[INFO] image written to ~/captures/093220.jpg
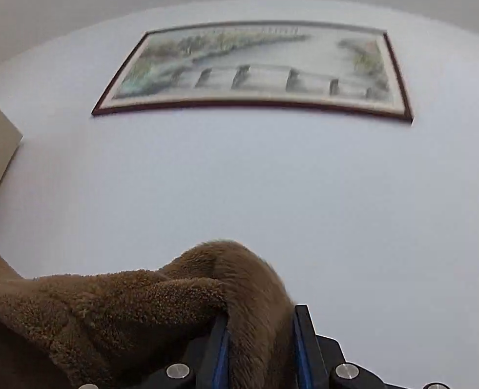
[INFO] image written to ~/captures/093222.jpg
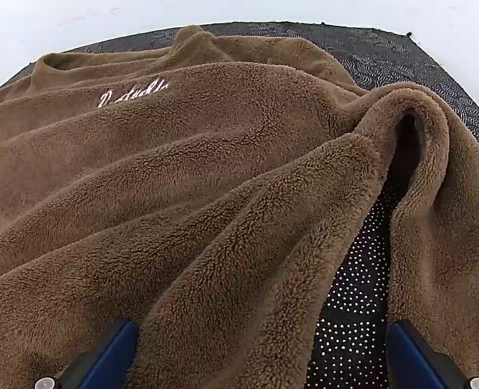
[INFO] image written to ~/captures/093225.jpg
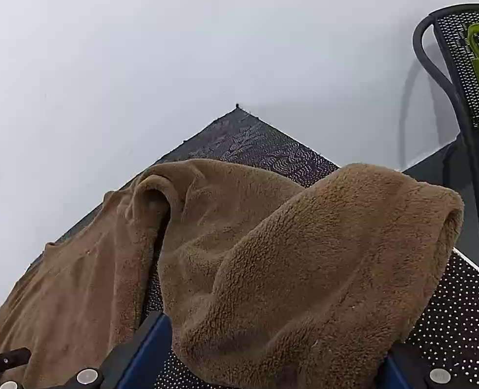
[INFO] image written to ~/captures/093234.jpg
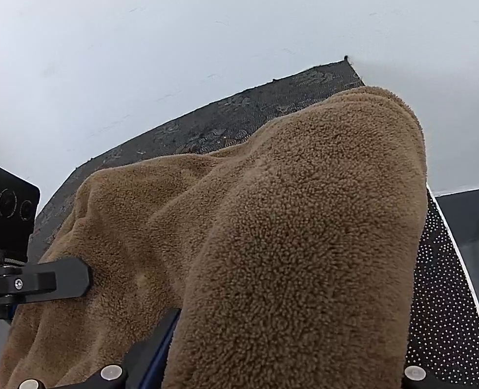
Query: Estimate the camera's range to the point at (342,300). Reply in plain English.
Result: The camera sees the point at (342,300) at a depth of 0.065m.
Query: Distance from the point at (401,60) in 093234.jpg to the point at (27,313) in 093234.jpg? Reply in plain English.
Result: The actual distance between the point at (27,313) in 093234.jpg and the point at (401,60) in 093234.jpg is close to 0.630m.
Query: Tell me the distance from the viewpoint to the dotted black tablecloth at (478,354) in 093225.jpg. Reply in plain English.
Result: Relative to the camera, the dotted black tablecloth at (478,354) in 093225.jpg sits at a depth of 0.079m.
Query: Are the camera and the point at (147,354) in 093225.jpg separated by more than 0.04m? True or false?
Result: true
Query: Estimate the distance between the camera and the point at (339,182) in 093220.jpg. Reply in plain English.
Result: From the lens, the point at (339,182) in 093220.jpg is about 0.700m away.
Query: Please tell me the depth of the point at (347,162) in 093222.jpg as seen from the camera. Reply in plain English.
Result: The point at (347,162) in 093222.jpg sits 0.120m from the camera.
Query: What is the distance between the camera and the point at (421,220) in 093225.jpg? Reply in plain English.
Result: The image puts the point at (421,220) in 093225.jpg at a depth of 0.110m.
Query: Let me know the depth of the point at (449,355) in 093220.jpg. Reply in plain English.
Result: The point at (449,355) in 093220.jpg sits 0.457m from the camera.
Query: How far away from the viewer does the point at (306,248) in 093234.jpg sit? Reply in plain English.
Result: Looking through the camera, the point at (306,248) in 093234.jpg is about 0.076m away.
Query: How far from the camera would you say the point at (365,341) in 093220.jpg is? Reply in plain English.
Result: From the lens, the point at (365,341) in 093220.jpg is about 0.516m away.
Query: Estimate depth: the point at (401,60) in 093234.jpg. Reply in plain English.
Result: Seen from the camera, the point at (401,60) in 093234.jpg lies at a depth of 0.468m.
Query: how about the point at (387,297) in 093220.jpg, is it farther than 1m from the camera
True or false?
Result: false
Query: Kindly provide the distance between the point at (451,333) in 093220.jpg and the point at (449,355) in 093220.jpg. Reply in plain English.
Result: The point at (449,355) in 093220.jpg lies at a distance from the point at (451,333) in 093220.jpg of about 0.049m.
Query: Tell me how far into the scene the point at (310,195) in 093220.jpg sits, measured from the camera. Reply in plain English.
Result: The point at (310,195) in 093220.jpg appears at a camera distance of 0.695m.
